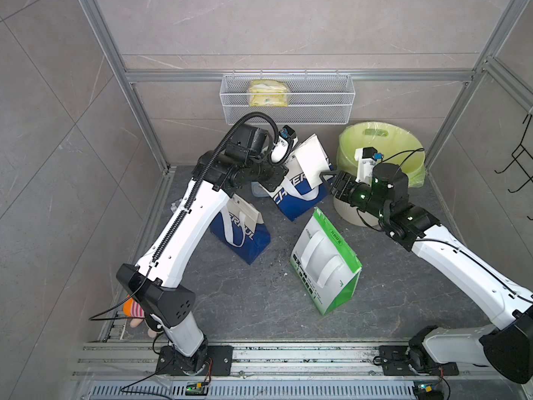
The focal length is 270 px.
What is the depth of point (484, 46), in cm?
87.6
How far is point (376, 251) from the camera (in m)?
0.964
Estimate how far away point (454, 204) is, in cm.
111.0
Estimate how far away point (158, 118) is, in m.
1.092
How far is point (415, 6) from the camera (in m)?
0.793
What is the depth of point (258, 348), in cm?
78.5
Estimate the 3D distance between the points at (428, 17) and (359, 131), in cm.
37.9
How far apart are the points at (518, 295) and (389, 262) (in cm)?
52.2
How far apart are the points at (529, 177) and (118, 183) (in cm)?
124.7
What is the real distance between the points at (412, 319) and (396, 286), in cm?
10.1
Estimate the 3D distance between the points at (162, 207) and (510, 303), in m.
1.071
